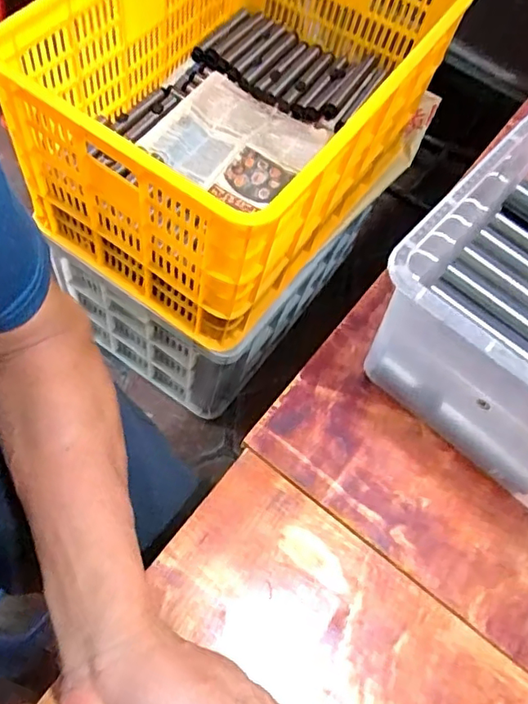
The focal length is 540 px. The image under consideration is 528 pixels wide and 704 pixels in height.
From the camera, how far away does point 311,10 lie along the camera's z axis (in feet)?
3.306

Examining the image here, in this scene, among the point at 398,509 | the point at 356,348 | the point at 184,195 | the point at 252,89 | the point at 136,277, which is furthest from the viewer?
the point at 252,89

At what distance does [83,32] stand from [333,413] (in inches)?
25.64

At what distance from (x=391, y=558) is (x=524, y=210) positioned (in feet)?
1.037

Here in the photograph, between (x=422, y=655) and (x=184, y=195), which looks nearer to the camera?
(x=422, y=655)

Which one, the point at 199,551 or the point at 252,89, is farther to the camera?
the point at 252,89

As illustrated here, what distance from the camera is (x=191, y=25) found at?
0.934 meters

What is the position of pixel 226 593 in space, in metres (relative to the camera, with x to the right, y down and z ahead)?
(-0.026, 0.162, 0.359)

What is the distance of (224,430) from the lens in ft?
3.615

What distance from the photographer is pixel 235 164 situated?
34.94 inches

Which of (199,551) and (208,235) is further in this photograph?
(208,235)

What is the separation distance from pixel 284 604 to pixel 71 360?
0.218 metres

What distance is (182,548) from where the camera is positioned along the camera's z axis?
36.4cm

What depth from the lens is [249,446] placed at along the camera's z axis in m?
0.407

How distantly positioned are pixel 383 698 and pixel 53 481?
0.810ft

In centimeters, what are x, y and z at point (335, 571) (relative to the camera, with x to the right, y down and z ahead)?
(4.8, 15.1, 37.7)

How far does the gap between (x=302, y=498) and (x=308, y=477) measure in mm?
16

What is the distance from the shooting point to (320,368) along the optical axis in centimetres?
44.5

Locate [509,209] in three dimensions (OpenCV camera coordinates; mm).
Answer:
(211, -123, 504)

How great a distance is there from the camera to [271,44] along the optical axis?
1013 mm

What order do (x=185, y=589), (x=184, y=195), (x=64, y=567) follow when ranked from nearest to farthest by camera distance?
(x=64, y=567) → (x=185, y=589) → (x=184, y=195)

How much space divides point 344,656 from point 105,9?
2.719ft

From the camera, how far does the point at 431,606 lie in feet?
1.247
